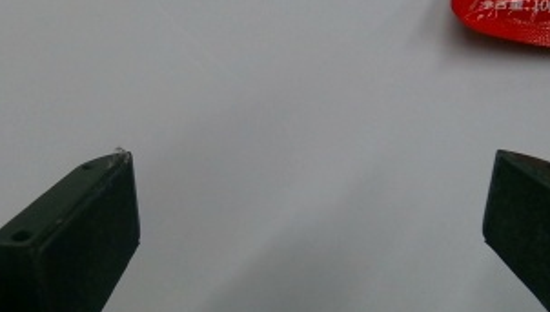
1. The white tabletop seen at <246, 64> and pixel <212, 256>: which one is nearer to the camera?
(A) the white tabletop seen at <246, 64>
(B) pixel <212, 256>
B
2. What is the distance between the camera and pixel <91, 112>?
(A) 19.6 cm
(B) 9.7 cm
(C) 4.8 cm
A
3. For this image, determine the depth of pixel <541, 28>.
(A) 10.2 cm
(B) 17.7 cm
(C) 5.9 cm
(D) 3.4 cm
B
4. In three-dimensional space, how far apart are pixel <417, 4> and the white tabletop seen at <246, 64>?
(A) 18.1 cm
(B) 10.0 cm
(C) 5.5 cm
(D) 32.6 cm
B
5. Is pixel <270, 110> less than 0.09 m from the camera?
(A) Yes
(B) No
B
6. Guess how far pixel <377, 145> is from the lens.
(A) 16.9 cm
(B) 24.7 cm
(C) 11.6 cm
A
